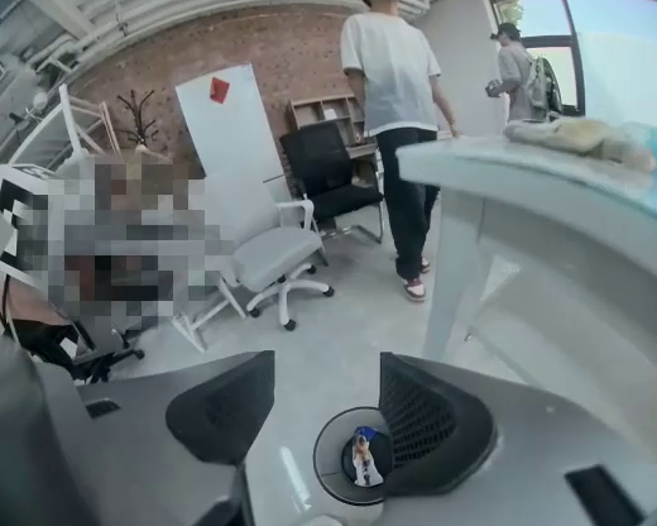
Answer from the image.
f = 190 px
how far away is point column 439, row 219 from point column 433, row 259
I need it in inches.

26.3 in.

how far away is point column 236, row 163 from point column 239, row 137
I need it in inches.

7.2 in.

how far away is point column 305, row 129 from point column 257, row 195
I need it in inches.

27.6 in.

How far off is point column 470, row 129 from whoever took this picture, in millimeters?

1973 mm.

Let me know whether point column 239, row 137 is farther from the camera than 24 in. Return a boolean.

True

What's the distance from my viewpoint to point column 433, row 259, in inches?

47.9 in.

